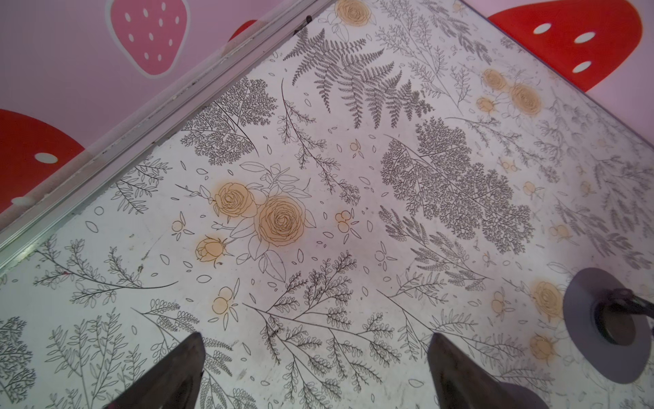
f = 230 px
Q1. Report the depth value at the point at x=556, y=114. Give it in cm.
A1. 26.1 centimeters

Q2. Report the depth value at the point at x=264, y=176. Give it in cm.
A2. 19.3 centimeters

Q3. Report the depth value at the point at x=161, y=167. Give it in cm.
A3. 18.3 centimeters

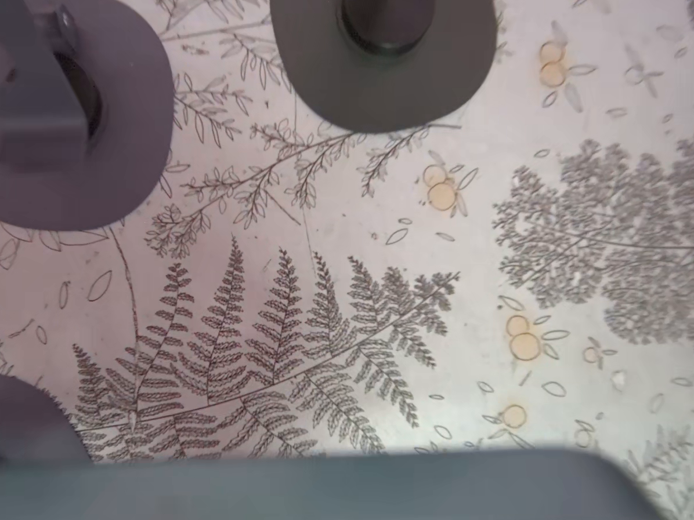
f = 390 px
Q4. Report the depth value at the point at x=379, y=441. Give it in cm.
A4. 14.6 centimeters

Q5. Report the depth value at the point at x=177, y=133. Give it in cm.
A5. 13.5 centimeters

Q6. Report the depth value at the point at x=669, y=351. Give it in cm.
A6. 17.2 centimeters

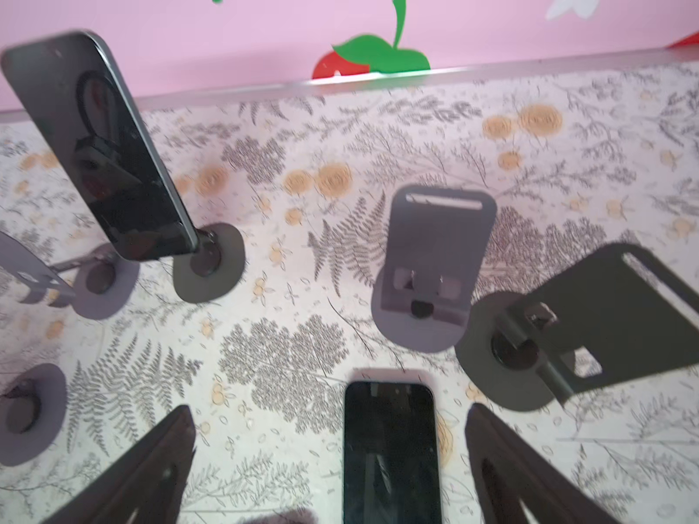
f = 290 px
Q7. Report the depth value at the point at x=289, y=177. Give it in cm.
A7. 32.4 centimeters

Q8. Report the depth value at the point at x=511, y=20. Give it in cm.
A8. 31.6 centimeters

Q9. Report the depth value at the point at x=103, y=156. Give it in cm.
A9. 19.2 centimeters

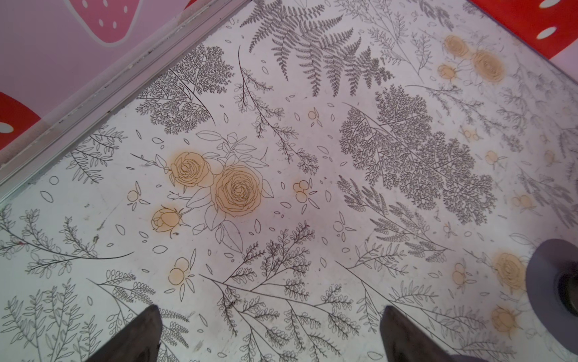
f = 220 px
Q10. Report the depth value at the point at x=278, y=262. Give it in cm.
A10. 16.7 centimeters

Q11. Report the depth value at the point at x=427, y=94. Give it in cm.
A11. 24.3 centimeters

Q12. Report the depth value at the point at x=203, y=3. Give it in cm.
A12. 27.2 centimeters

